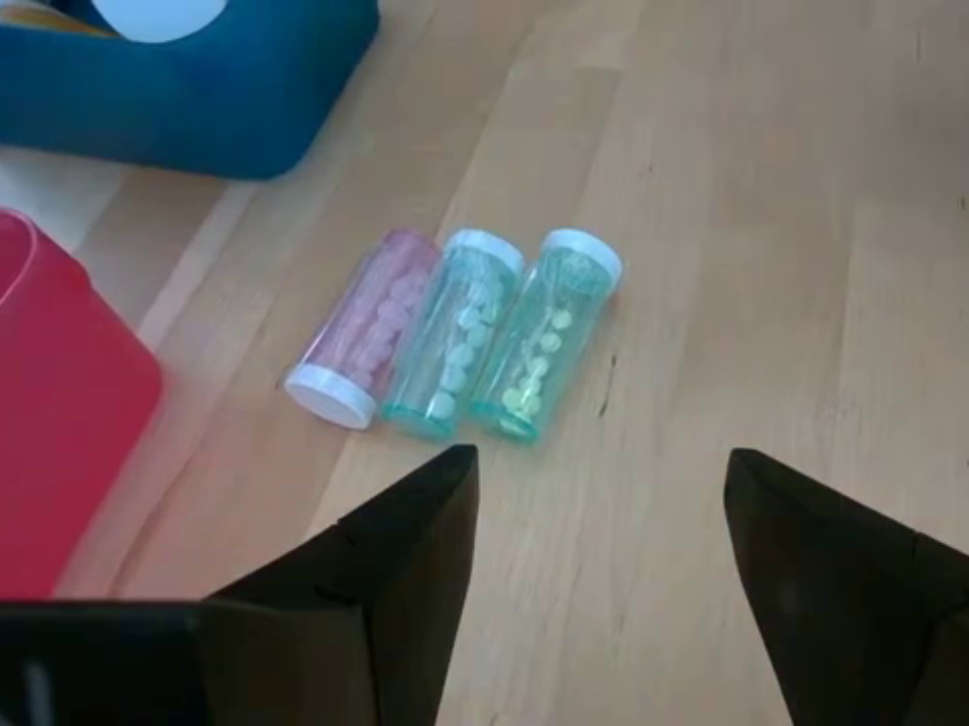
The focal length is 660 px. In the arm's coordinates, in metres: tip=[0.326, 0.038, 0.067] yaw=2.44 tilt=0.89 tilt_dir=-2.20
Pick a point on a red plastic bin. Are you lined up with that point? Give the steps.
Red plastic bin: at (25, 372)
Going straight down, the gripper lands at: (608, 591)
Gap right in the picture ≈ -0.146 m
Gap up in the picture ≈ 0.044 m
Picture right, in the arm's axes = (cos(yaw), sin(yaw)) = (cos(2.44), sin(2.44)) = (-0.764, 0.645)
Picture up, in the arm's axes = (-sin(yaw), cos(yaw)) = (-0.645, -0.764)
Move = gap right × picture right + gap up × picture up = -0.146 × (-0.764, 0.645) + 0.044 × (-0.645, -0.764) = (0.083, -0.128) m
Target = tip + move = (0.326, 0.038) + (0.083, -0.128) = (0.409, -0.090) m
Length of the move = √(0.083² + (-0.128)²) = 0.153 m
Lined up (within 0.02 m)? 0.153 ≥ 0.02, so no
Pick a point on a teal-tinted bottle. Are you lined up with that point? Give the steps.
Teal-tinted bottle: at (572, 279)
Going straight down, the gripper lands at: (608, 591)
Gap right in the picture ≈ -0.007 m
Gap up in the picture ≈ 0.087 m
Picture right, in the arm's axes = (cos(yaw), sin(yaw)) = (cos(2.44), sin(2.44)) = (-0.764, 0.645)
Picture up, in the arm's axes = (-sin(yaw), cos(yaw)) = (-0.645, -0.764)
Move = gap right × picture right + gap up × picture up = -0.007 × (-0.764, 0.645) + 0.087 × (-0.645, -0.764) = (-0.051, -0.071) m
Target = tip + move = (0.326, 0.038) + (-0.051, -0.071) = (0.275, -0.033) m
Length of the move = √((-0.051)² + (-0.071)²) = 0.087 m
Lined up (within 0.02 m)? 0.087 ≥ 0.02, so no
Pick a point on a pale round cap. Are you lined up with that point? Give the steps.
Pale round cap: at (321, 390)
Going straight down, the gripper lands at: (608, 591)
Gap right in the picture ≈ -0.079 m
Gap up in the picture ≈ 0.051 m
Picture right, in the arm's axes = (cos(yaw), sin(yaw)) = (cos(2.44), sin(2.44)) = (-0.764, 0.645)
Picture up, in the arm's axes = (-sin(yaw), cos(yaw)) = (-0.645, -0.764)
Move = gap right × picture right + gap up × picture up = -0.079 × (-0.764, 0.645) + 0.051 × (-0.645, -0.764) = (0.027, -0.090) m
Target = tip + move = (0.326, 0.038) + (0.027, -0.090) = (0.353, -0.052) m
Length of the move = √(0.027² + (-0.090)²) = 0.094 m
Lined up (within 0.02 m)? 0.094 ≥ 0.02, so no
